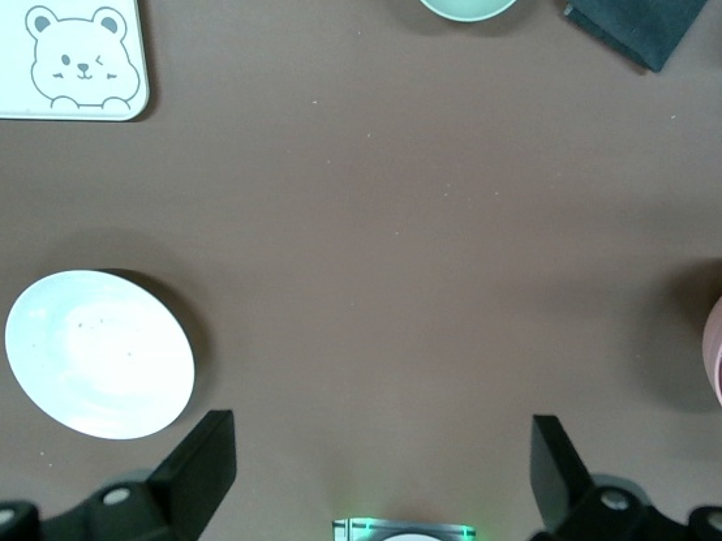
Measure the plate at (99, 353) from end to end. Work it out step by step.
True size ≈ 22.7 cm
Endpoints: (11, 310), (187, 398)
Size in pixels = sqrt((187 - 11)^2 + (398 - 310)^2) = 197 px
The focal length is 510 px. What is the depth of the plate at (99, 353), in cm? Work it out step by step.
Distance = focal length * true size / size in pixels = 510 * 22.7 / 197 = 58.8 cm
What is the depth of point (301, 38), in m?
0.511
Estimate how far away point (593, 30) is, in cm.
49.0
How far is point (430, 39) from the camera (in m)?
0.507
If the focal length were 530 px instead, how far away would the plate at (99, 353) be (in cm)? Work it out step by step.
Distance = focal length * true size / size in pixels = 530 * 22.7 / 197 = 61.1 cm
